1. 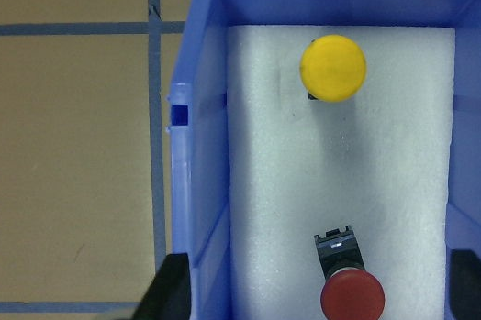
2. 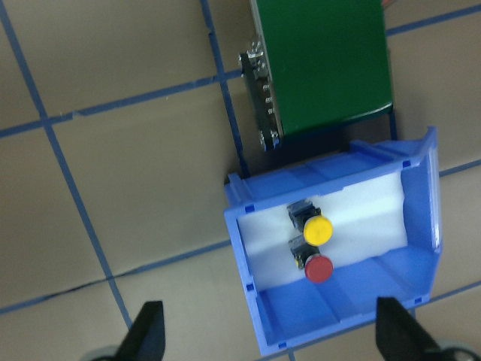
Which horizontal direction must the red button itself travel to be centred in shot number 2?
Left.
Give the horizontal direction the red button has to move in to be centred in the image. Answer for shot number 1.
Left.
